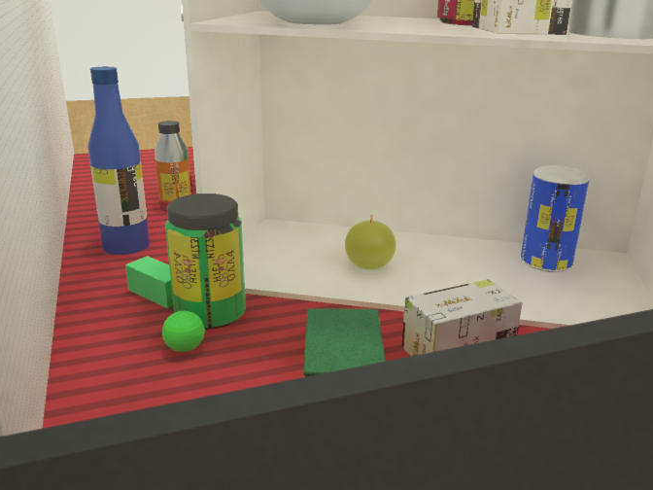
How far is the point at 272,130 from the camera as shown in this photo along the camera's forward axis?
0.871m

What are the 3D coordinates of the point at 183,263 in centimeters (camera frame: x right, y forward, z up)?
(-14.1, 62.5, -1.9)

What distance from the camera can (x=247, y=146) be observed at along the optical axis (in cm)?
81.9

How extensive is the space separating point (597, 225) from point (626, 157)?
96 mm

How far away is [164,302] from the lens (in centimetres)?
69.6

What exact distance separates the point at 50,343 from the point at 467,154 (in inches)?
21.46

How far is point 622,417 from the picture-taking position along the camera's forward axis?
14.48 inches

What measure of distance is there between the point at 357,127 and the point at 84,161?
0.610 metres

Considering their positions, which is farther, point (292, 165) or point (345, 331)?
point (292, 165)

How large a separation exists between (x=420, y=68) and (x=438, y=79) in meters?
0.027

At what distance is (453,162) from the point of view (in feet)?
2.734

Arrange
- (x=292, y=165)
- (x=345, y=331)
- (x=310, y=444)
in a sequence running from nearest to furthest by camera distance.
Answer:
(x=310, y=444)
(x=345, y=331)
(x=292, y=165)

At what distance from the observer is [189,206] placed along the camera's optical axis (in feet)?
2.063

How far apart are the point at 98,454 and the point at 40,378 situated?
316mm

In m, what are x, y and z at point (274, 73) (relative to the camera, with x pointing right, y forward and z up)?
(-0.069, 0.838, 0.229)

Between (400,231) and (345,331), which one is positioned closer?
(345,331)

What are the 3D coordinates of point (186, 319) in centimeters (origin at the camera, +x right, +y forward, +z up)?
(-13.4, 60.4, -7.1)

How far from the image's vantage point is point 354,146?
854mm

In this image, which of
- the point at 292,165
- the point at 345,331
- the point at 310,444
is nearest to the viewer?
the point at 310,444

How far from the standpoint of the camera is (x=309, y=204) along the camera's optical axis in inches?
35.57

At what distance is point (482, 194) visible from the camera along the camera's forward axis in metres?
0.842
